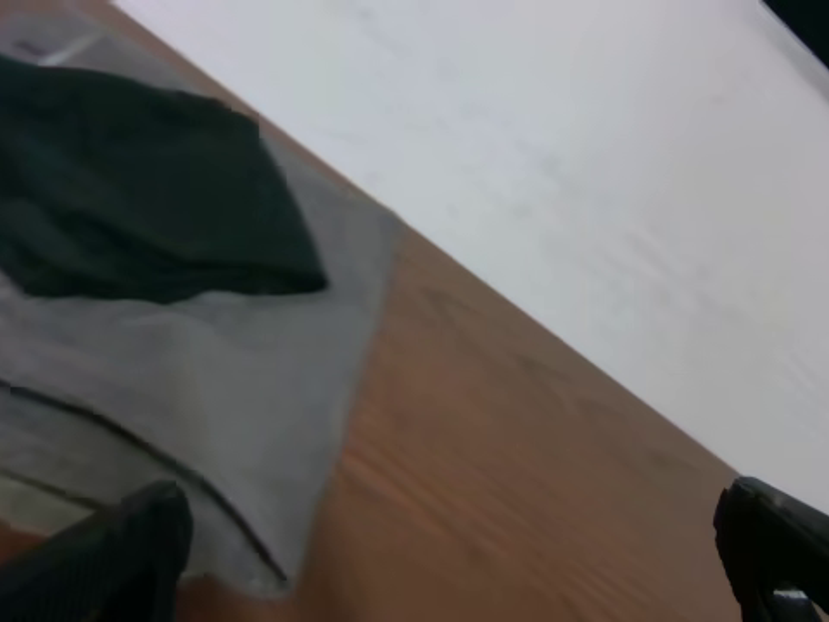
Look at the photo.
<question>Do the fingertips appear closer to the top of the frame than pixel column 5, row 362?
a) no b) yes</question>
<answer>a</answer>
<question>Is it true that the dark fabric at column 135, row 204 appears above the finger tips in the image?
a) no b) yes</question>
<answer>b</answer>
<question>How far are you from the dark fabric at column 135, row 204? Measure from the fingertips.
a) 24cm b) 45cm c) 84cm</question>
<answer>a</answer>
